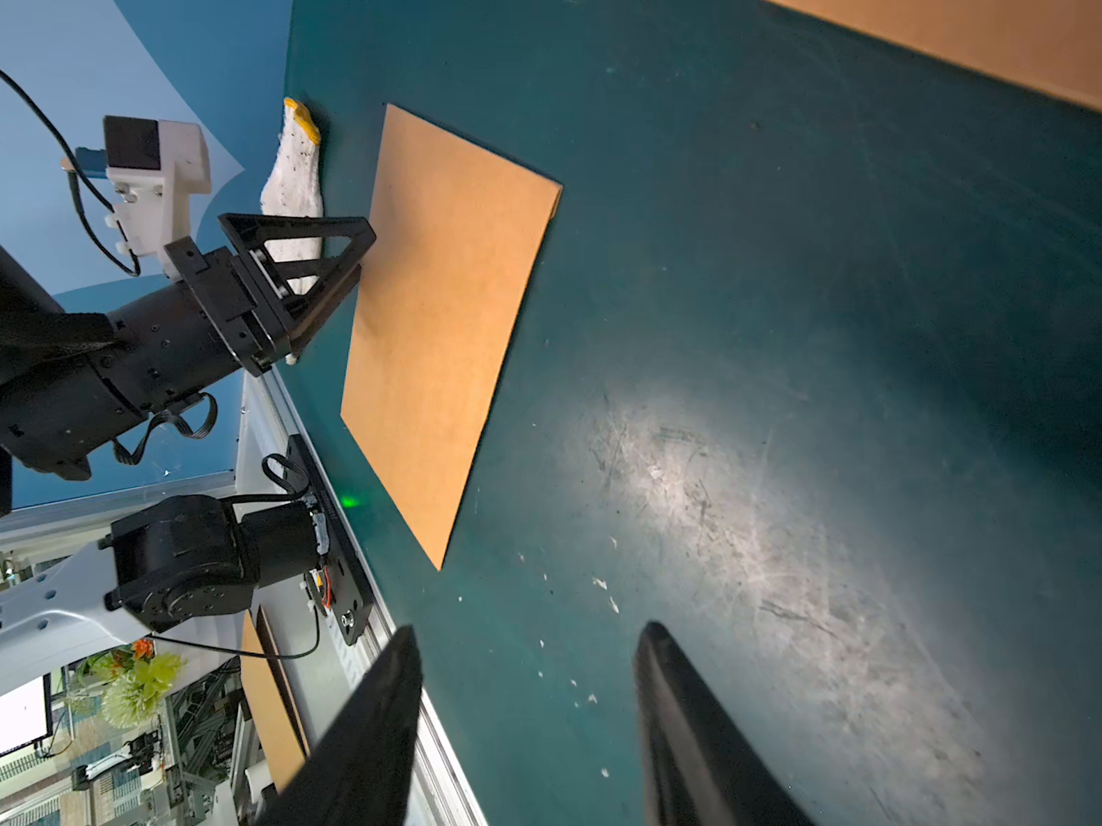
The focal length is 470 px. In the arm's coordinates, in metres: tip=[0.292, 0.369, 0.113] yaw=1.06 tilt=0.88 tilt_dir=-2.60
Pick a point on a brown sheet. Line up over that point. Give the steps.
Brown sheet: pixel (460, 210)
Where the gripper would land: (735, 530)
Gap right in the image ≈ -0.156 m
Gap up in the image ≈ 0.133 m
Image right, in the arm's axes = (cos(yaw), sin(yaw)) = (cos(1.06), sin(1.06)) = (0.489, 0.872)
Image up, in the arm's axes = (-sin(yaw), cos(yaw)) = (-0.872, 0.489)
Move = gap right × image right + gap up × image up = -0.156 × (0.489, 0.872) + 0.133 × (-0.872, 0.489) = (-0.192, -0.071) m
Goal = tip + move = (0.292, 0.369) + (-0.192, -0.071) = (0.100, 0.298) m
Length of the move = √((-0.192)² + (-0.071)²) = 0.205 m
Lined up before the move (within 0.02 m)? 0.205 ≥ 0.02, so no
